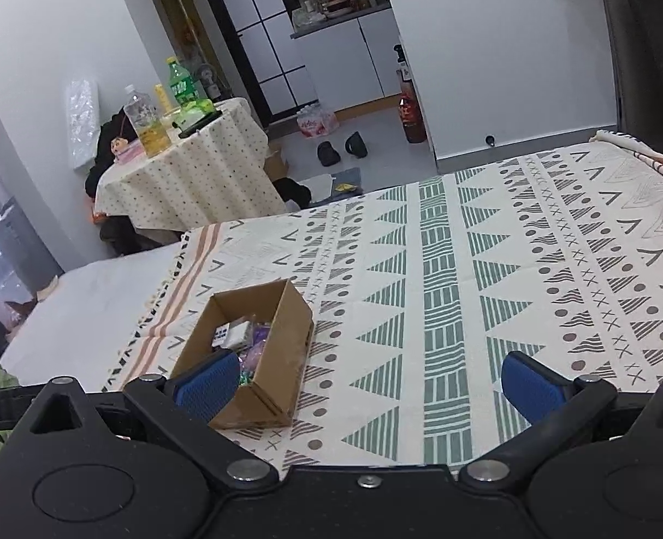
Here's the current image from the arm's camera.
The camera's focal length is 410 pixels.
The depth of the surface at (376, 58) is 2597mm.
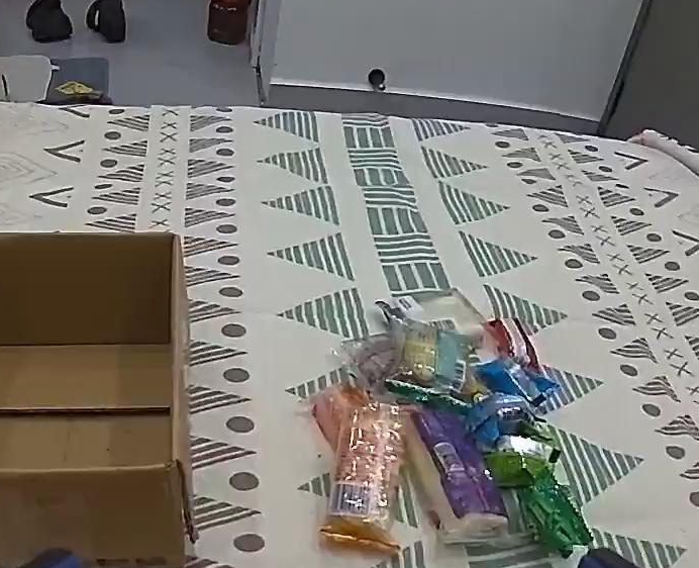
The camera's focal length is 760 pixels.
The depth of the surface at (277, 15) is 1730mm.
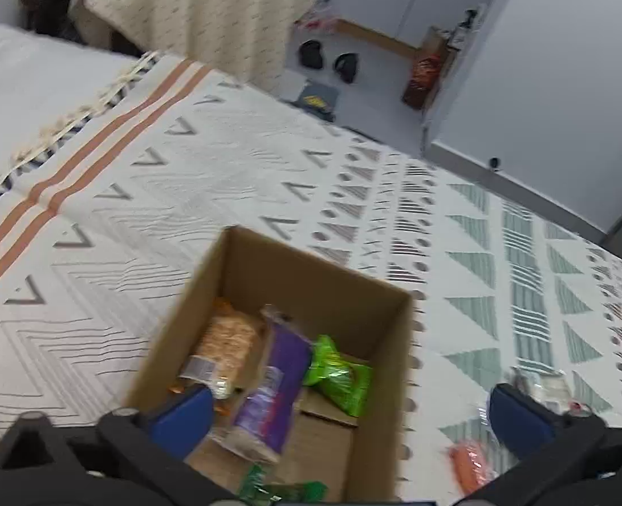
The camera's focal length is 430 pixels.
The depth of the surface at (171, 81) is 618mm.
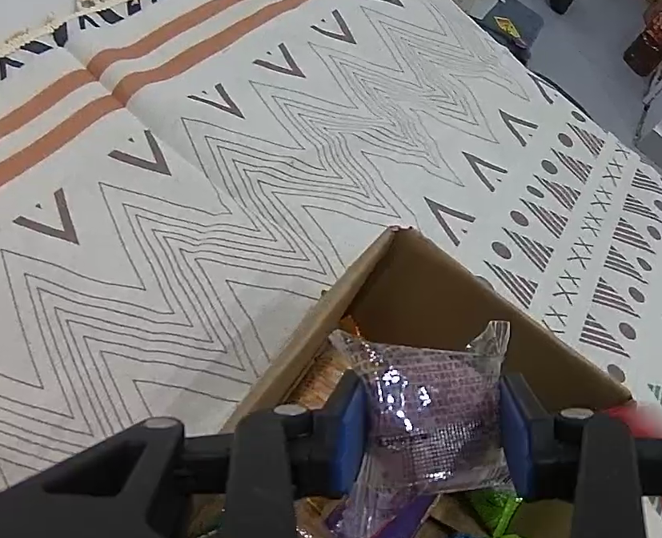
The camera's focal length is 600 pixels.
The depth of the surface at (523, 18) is 1603mm.
